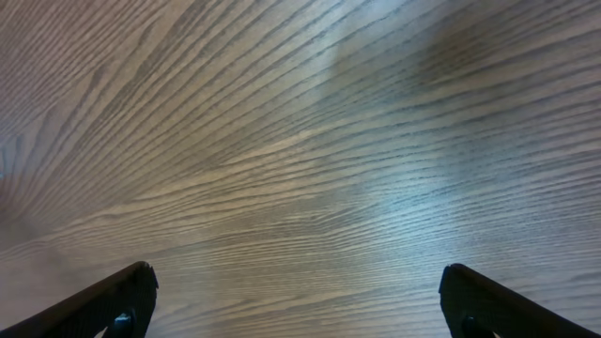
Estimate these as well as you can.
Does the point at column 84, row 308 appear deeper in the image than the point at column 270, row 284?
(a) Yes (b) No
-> b
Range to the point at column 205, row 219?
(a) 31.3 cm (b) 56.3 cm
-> a
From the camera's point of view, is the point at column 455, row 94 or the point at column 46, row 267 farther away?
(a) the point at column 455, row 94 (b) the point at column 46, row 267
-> b
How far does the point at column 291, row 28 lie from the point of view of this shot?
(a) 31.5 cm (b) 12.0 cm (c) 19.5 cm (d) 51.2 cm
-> c
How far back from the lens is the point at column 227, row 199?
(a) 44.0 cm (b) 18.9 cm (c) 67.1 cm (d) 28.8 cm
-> d
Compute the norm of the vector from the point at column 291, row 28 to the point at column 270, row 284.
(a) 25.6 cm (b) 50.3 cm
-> a
